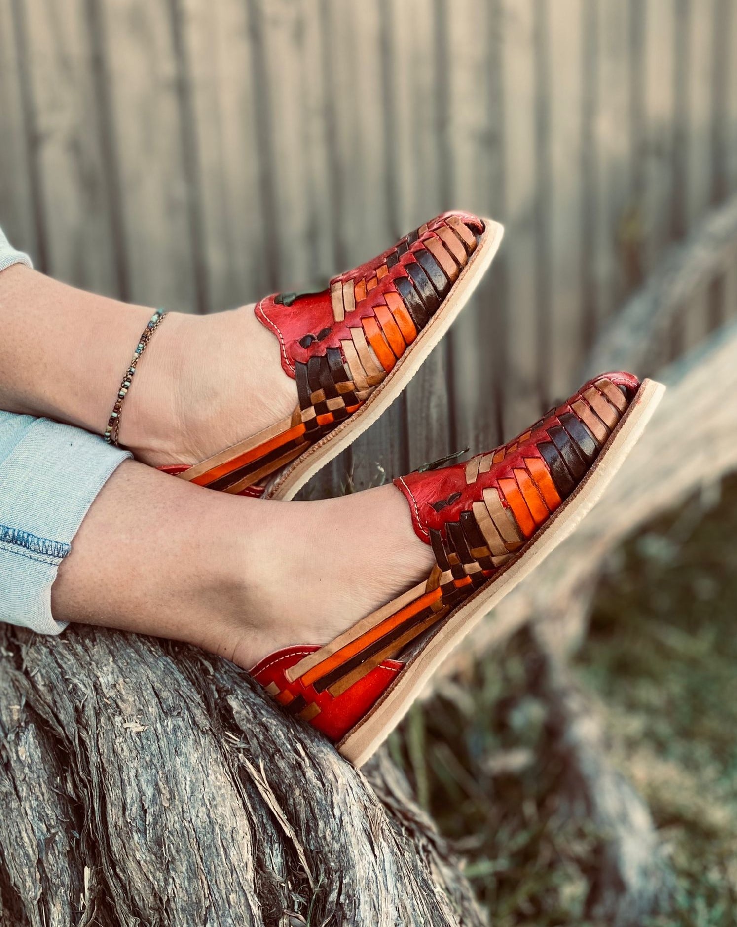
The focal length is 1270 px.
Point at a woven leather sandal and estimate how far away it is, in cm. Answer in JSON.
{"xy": [470, 562], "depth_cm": 62.9}
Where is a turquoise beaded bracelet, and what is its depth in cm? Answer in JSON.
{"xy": [128, 377], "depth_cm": 65.4}
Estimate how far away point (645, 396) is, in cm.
62.3
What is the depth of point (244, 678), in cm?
64.9
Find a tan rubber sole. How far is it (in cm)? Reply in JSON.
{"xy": [501, 583], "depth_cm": 62.7}
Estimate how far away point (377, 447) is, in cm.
74.0
